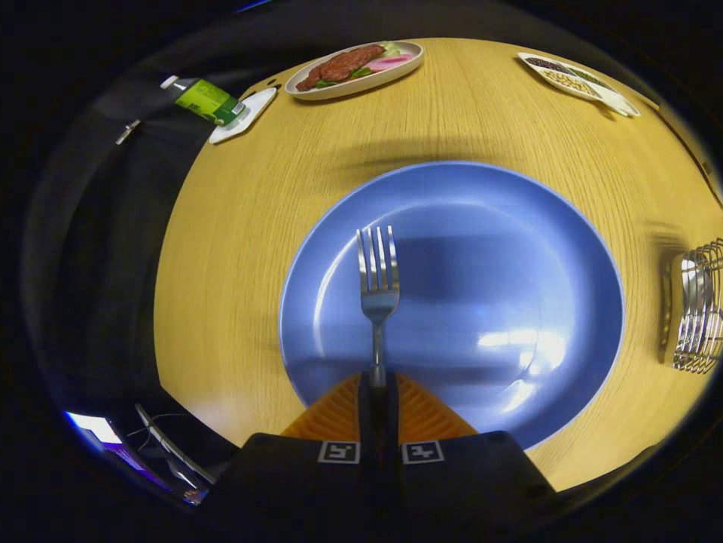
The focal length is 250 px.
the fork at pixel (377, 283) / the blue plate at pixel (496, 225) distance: 0.09 metres.
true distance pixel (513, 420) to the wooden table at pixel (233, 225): 0.32 metres.
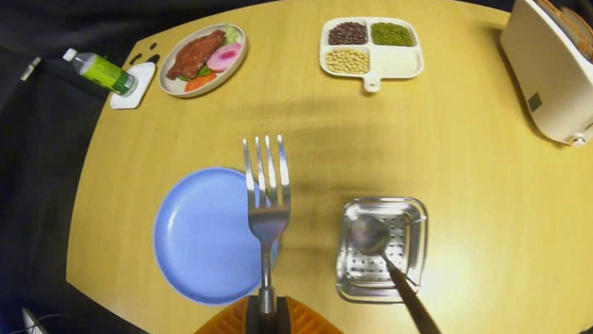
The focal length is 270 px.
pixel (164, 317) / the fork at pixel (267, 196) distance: 0.37 metres.
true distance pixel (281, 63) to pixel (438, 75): 0.26 metres.
